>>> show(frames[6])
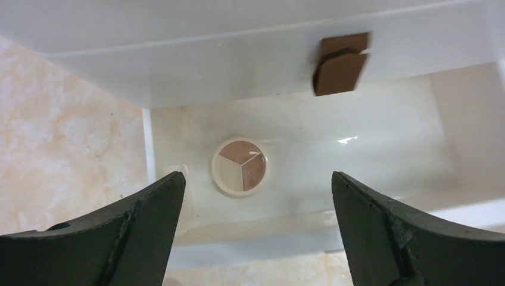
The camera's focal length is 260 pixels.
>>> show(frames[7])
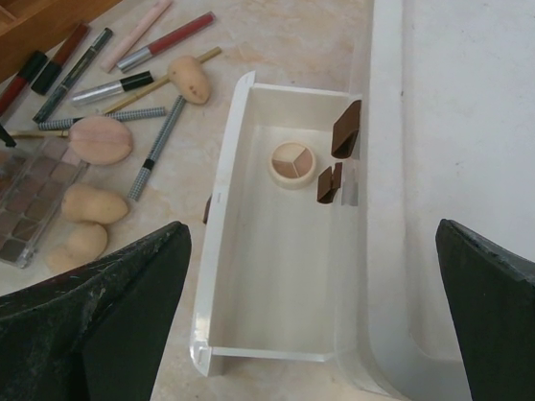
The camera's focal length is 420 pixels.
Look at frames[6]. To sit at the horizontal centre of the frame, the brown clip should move left.
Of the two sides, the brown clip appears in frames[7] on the right.
